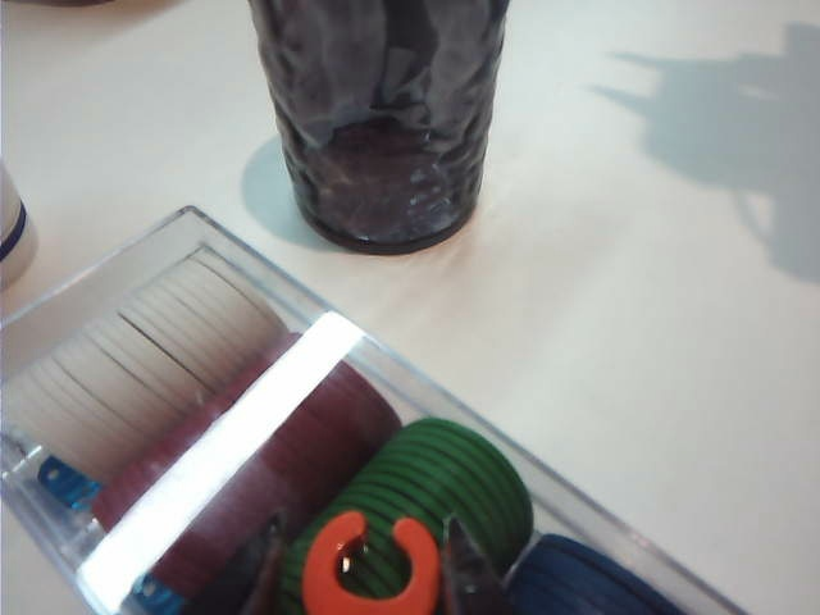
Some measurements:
1. Can you tell how far the dark mug is from the camera? Use millimeters. Return JSON.
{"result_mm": 164}
